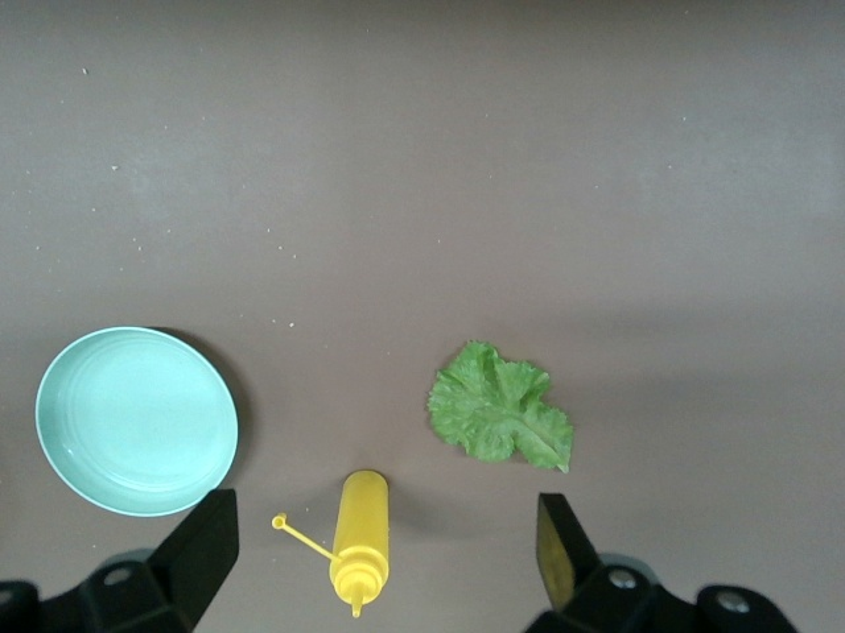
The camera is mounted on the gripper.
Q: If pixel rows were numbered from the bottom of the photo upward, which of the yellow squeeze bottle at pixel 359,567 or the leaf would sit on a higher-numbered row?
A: The leaf
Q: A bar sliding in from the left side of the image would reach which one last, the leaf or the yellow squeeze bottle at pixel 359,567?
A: The leaf
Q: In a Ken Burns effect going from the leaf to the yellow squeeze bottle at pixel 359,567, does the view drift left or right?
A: Left
